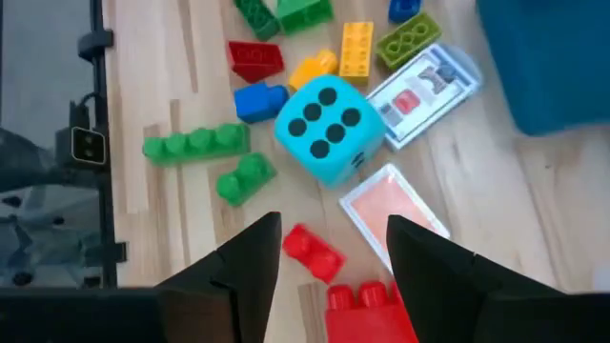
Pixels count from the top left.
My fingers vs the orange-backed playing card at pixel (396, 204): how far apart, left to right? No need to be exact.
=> 0.08 m right
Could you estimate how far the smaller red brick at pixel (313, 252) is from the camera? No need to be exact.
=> 0.31 m
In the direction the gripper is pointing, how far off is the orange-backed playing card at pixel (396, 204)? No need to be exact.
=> 0.18 m
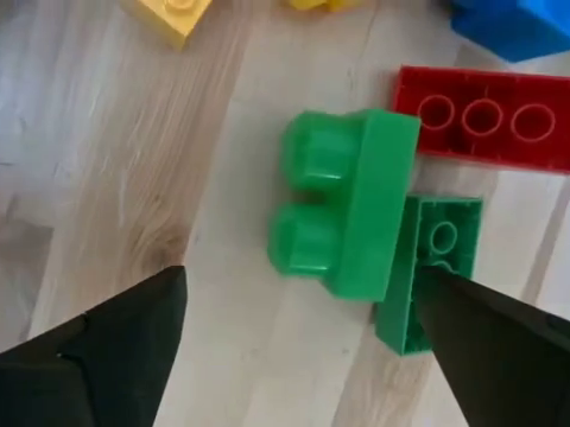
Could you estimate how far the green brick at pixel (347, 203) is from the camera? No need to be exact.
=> 0.13 m
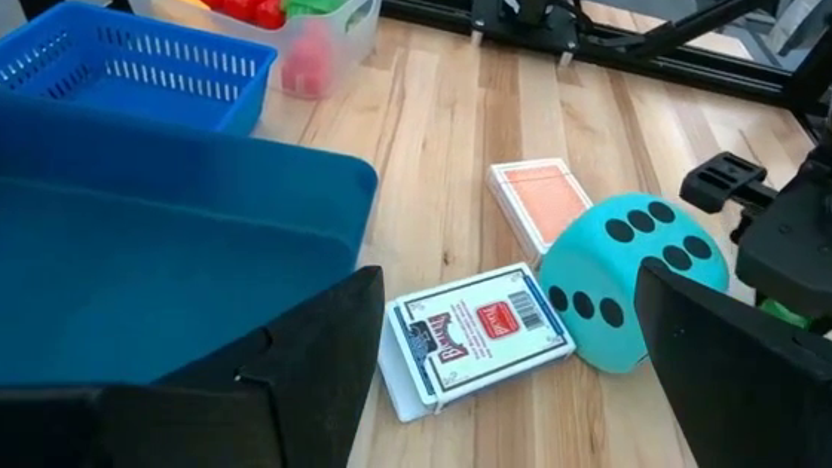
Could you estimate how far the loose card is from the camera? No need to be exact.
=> 0.37 m
